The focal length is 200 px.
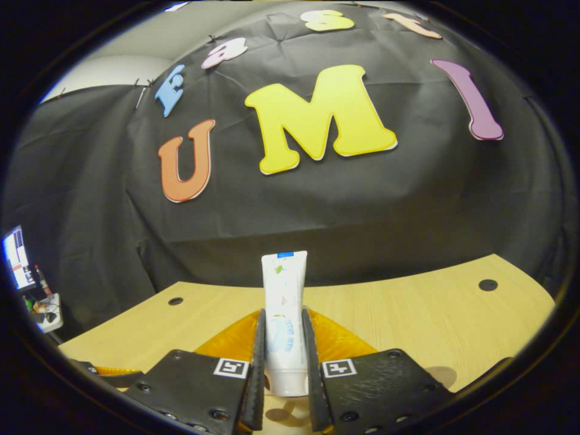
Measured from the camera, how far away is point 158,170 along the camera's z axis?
26.54 inches

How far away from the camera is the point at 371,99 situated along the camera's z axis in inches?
14.34

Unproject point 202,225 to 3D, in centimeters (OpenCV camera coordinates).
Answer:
(-28.1, 2.6, 57.7)

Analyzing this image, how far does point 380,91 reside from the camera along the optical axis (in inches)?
13.68

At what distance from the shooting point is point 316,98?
0.42m

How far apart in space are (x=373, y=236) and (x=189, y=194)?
58.3 cm

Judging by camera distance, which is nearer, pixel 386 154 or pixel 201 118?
pixel 386 154

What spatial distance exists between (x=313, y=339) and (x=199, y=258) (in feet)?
2.01

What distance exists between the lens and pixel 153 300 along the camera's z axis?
1.572 feet

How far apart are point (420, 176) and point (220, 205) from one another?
53.6 cm

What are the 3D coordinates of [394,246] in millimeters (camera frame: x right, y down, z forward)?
(252, 77, 414)

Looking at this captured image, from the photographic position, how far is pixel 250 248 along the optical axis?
522 mm

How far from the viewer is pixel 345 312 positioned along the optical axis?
13.58 inches

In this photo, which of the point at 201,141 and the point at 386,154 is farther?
the point at 201,141

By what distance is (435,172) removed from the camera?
335mm

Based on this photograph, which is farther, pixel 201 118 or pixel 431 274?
pixel 201 118

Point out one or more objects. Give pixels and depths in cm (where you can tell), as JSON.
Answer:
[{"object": "screen", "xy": [24, 262]}, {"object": "white toothpaste tube", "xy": [284, 308], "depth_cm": 12.0}]

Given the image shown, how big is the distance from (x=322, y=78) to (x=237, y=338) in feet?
2.03
